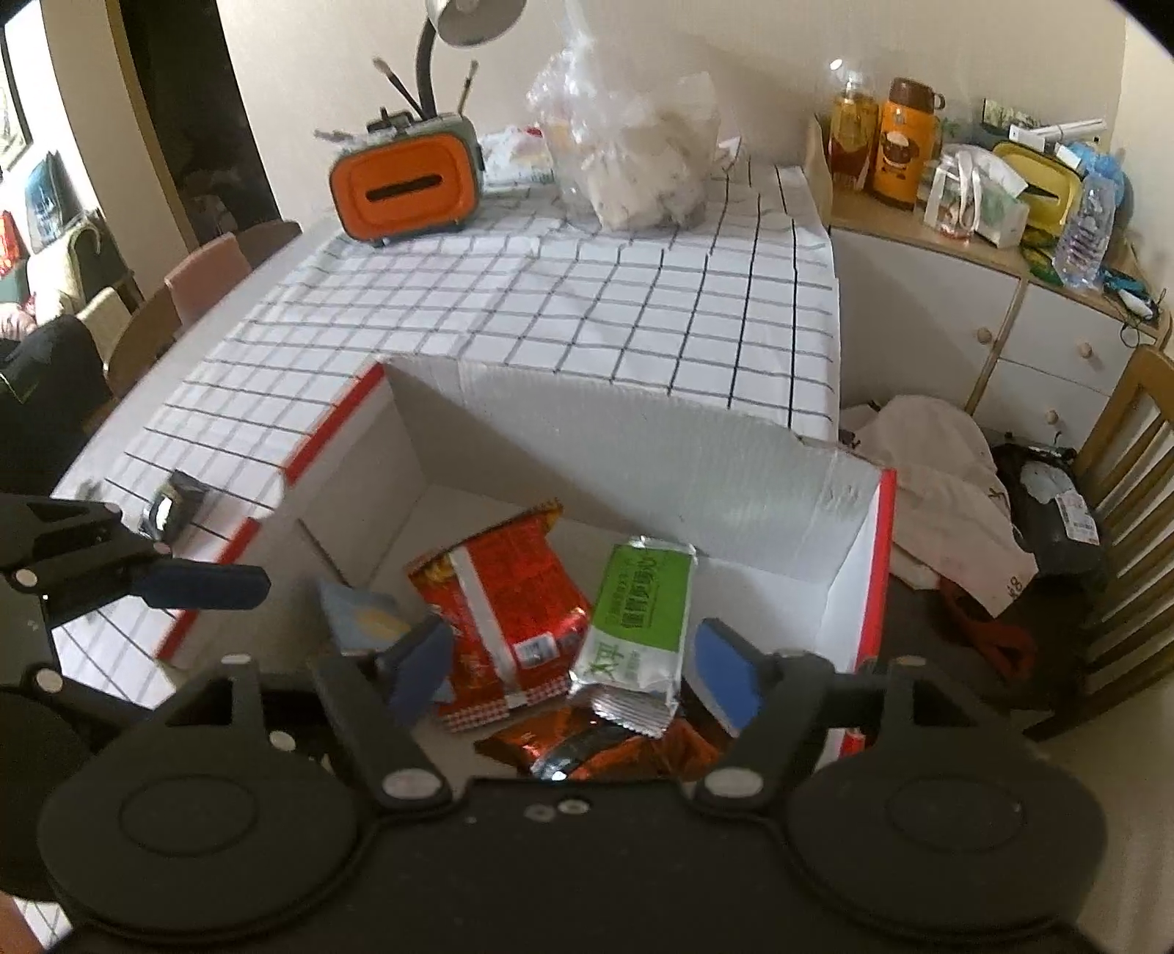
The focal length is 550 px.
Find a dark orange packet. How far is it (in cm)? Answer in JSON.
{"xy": [519, 617], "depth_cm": 27.3}
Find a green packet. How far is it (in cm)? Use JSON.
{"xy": [625, 674], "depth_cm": 22.6}
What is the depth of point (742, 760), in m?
0.061
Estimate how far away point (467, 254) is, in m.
0.598
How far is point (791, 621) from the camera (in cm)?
28.3
